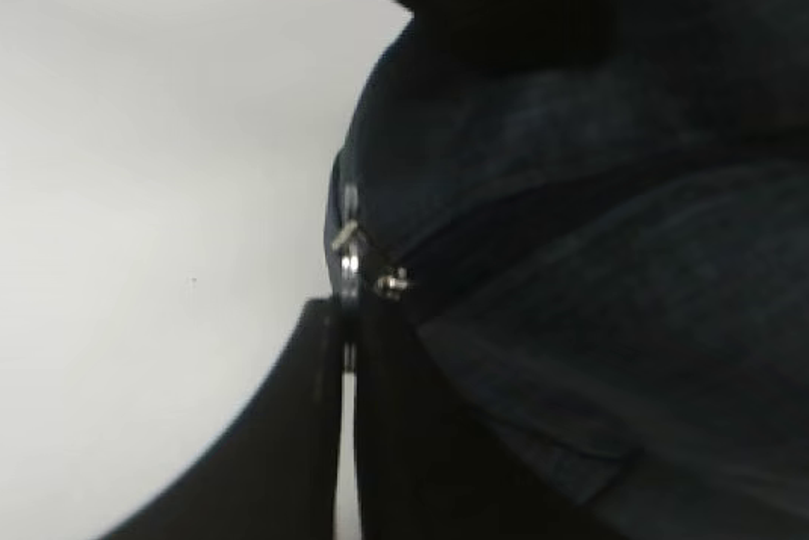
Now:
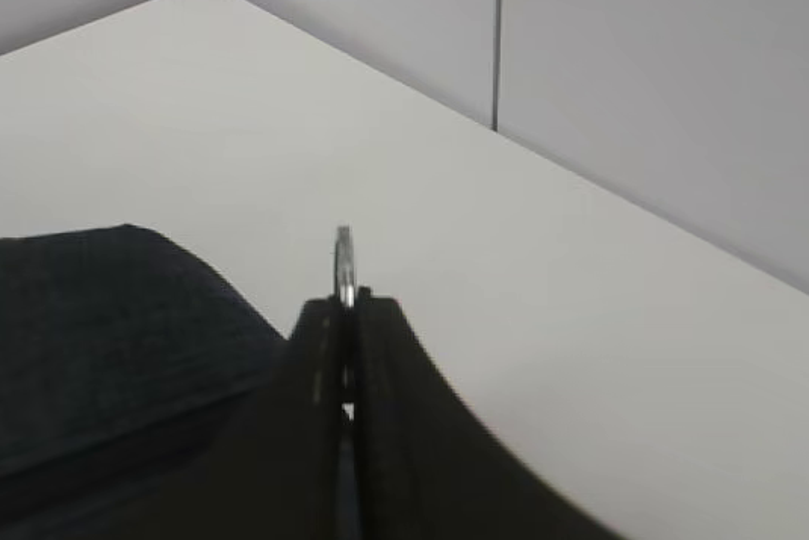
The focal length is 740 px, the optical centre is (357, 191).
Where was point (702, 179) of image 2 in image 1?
out of view
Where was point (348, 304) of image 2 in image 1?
on the gripper
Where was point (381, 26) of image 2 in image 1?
out of view
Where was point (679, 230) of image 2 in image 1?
out of view
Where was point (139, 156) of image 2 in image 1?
out of view
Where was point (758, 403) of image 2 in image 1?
out of view
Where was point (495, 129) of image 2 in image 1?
out of view
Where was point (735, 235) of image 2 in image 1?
out of view
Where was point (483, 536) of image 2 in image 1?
on the gripper
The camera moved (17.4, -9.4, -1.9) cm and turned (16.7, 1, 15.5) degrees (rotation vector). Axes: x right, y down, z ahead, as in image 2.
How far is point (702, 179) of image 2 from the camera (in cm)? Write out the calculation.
In image 1: out of view, so can't triangulate
Estimated depth ≈ 42.7 cm
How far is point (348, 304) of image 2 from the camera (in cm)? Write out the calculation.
In image 1: it moves with the camera, so can't triangulate
Estimated depth ≈ 11.1 cm
